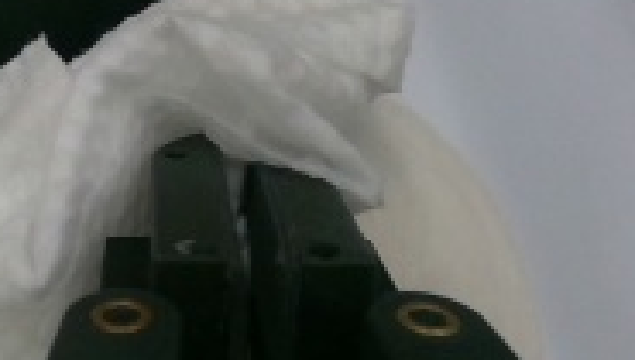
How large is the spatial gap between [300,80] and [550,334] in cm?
18.4

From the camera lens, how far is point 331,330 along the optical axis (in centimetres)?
7.5

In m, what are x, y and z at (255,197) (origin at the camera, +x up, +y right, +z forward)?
(-0.002, -0.008, 0.090)

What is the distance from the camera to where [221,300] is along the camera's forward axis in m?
0.072

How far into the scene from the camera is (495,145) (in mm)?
269

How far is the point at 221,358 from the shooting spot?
0.074 metres

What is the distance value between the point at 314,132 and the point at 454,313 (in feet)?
0.094

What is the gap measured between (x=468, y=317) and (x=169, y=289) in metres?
0.028

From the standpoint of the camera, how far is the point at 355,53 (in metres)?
0.094

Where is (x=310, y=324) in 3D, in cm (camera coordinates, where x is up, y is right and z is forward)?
(-1.4, -0.1, 7.4)

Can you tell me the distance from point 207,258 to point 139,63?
2.7 centimetres

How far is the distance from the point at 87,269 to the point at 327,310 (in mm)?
32

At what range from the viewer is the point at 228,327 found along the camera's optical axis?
0.074 metres

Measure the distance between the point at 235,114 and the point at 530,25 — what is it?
22.4 centimetres

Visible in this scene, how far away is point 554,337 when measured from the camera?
0.249 metres

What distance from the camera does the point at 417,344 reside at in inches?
2.68

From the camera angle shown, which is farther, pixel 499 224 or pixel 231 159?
pixel 499 224

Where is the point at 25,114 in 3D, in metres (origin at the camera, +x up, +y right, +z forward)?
(0.008, -0.036, 0.088)

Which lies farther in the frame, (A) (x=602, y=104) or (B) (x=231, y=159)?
(A) (x=602, y=104)

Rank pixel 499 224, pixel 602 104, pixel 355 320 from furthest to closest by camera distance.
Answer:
pixel 602 104
pixel 499 224
pixel 355 320

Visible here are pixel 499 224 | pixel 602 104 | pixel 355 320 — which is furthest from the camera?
pixel 602 104

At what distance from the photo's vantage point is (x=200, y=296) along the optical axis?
0.072 m
